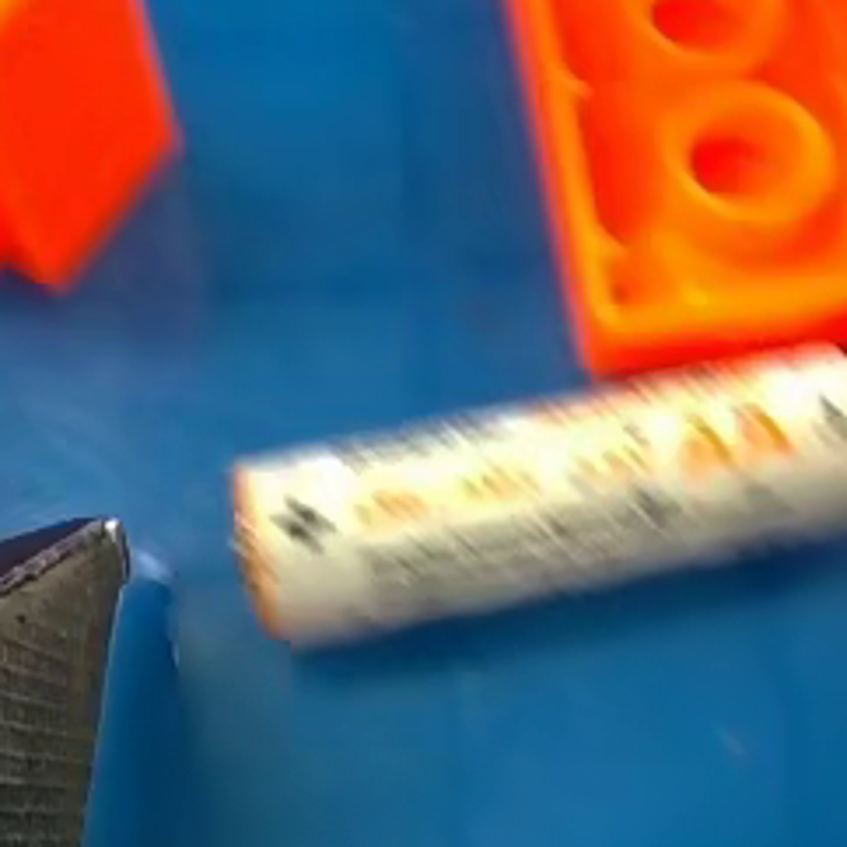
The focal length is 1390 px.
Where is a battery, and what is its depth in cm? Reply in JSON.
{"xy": [708, 463], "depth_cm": 10.5}
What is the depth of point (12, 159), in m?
0.110
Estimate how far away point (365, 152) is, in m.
0.130
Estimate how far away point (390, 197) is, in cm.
12.8
